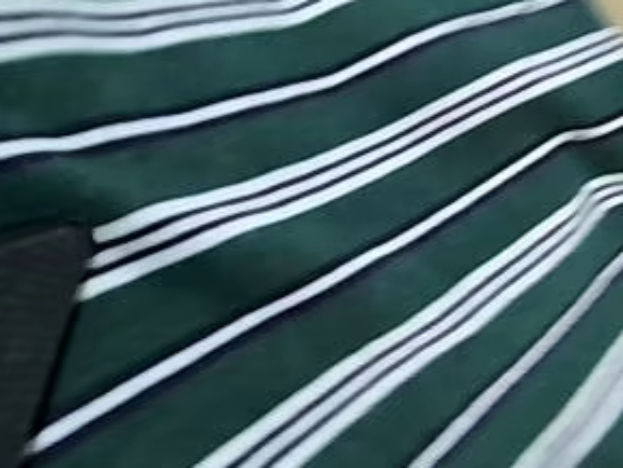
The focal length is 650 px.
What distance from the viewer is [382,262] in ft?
0.452

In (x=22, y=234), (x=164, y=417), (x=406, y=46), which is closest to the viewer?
(x=22, y=234)

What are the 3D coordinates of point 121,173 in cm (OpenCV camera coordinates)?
(-3.2, -1.0, 11.4)

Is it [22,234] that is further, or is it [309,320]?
[309,320]

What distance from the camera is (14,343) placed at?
7.7 cm

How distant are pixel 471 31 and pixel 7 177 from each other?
0.421 ft

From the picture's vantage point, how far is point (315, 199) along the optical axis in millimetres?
133

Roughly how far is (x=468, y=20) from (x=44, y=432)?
0.146m

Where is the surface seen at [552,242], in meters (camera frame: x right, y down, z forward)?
(0.065, 0.002, 0.173)

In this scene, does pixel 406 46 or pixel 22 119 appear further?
pixel 406 46

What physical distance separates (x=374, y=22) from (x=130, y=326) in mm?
95

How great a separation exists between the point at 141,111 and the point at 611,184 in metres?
0.146

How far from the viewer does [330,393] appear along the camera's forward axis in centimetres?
12.4

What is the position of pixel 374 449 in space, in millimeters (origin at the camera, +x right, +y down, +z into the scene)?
(12, 40, 125)

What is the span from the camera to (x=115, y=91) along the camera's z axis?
11.8 cm

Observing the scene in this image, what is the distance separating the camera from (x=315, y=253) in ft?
0.424

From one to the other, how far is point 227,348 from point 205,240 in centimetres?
1.9

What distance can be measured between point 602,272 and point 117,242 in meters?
0.134

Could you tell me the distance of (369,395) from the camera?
12.7cm

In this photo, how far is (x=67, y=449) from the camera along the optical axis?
10.2 centimetres

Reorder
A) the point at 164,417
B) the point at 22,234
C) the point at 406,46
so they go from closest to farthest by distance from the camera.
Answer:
the point at 22,234, the point at 164,417, the point at 406,46

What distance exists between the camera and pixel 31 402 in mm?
80

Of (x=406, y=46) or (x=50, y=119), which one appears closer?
(x=50, y=119)
